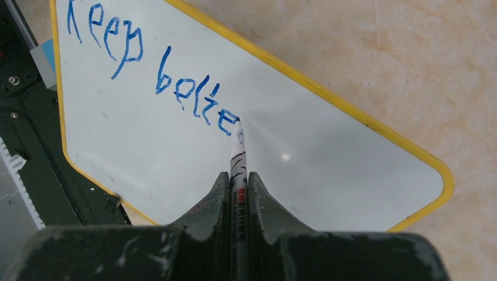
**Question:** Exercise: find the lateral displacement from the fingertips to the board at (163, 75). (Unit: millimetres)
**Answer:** Probably 68mm left.

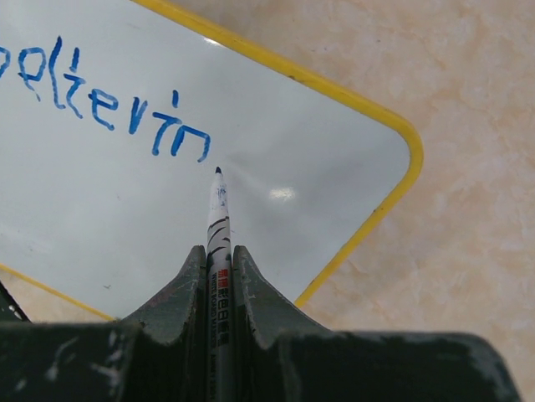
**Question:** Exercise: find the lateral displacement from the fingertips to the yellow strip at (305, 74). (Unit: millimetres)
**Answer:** Probably 38mm right.

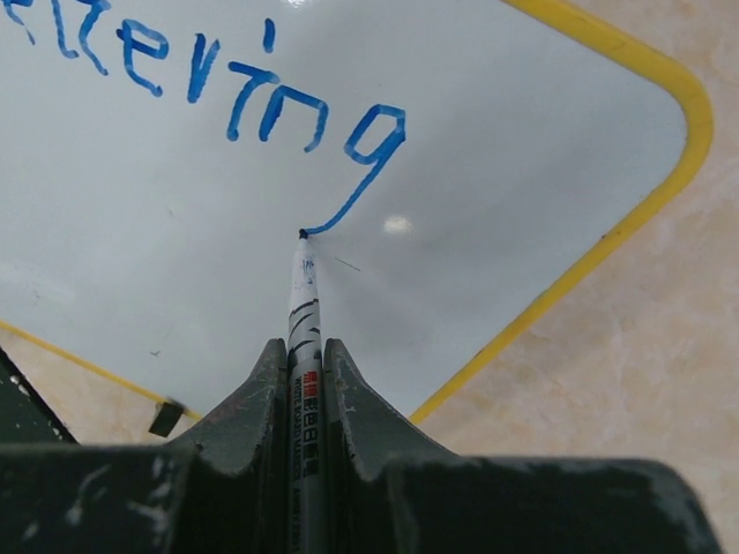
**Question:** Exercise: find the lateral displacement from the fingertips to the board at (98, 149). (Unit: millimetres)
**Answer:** Probably 84mm left.

